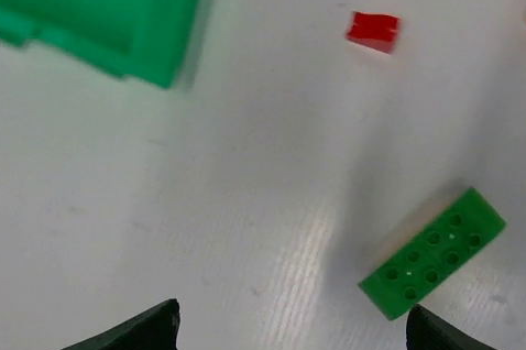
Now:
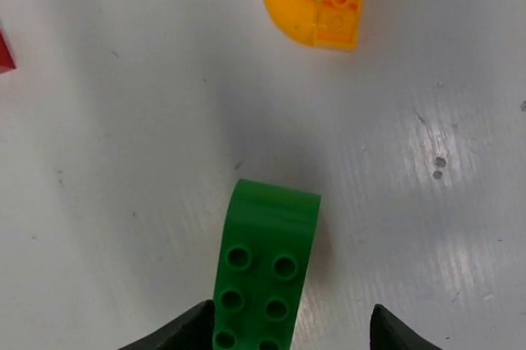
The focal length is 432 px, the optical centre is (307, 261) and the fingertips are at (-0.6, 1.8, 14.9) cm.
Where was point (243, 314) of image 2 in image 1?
[433, 249]
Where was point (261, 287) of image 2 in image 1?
[453, 242]
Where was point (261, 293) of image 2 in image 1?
[451, 245]
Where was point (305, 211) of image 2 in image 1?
[495, 224]
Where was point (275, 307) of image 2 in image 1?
[452, 257]
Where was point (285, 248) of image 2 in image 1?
[479, 232]
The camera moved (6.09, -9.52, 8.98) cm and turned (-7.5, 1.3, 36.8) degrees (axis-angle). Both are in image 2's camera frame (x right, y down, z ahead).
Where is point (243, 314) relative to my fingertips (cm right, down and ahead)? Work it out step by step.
In image 1: (433, 249)
Lens distortion: small
Without the rotation = (433, 249) rotated by (7.5, -1.3, -36.8) degrees = (375, 124)
Parallax in y = 124 - 314 = -190 px
Pixels from centre = 124 - 261 = -137 px
Depth = (focal length * move down - pixels from centre * move ahead) / parallax = (432 * (-9.52) - (-137) * 8.98) / (-190) = (-4112.64 - (-1230.26)) / (-190) = -2882.38 / (-190) = 15.2 cm
Right of the camera = (x - centre x) * depth / focal length = (243 - 307) * 15.2 / 432 = -2.3 cm
Down from the camera = (y - centre y) * depth / focal length = (314 - 261) * 15.2 / 432 = 1.9 cm
From the fingertips = (right, down, depth) - fingertips = (-2.3, 1.9, 15.2) - (-0.6, 1.8, 14.9) = (-1.7, 0.1, 0.3) cm
Between the fingers? yes
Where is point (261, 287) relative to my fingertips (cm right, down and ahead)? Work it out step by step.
In image 1: (453, 242)
Lens distortion: small
Without the rotation = (453, 242) rotated by (7.5, -1.3, -36.8) degrees = (388, 106)
Parallax in y = 106 - 287 = -181 px
Pixels from centre = 106 - 261 = -155 px
Depth = (focal length * move down - pixels from centre * move ahead) / parallax = (432 * (-9.52) - (-155) * 8.98) / (-181) = (-4112.64 - (-1391.9)) / (-181) = -2720.74 / (-181) = 15.0 cm
Right of the camera = (x - centre x) * depth / focal length = (261 - 307) * 15.0 / 432 = -1.6 cm
Down from the camera = (y - centre y) * depth / focal length = (287 - 261) * 15.0 / 432 = 0.9 cm
From the fingertips = (right, down, depth) - fingertips = (-1.6, 0.9, 15.0) - (-0.6, 1.8, 14.9) = (-1.0, -0.9, 0.1) cm
Between the fingers? maybe
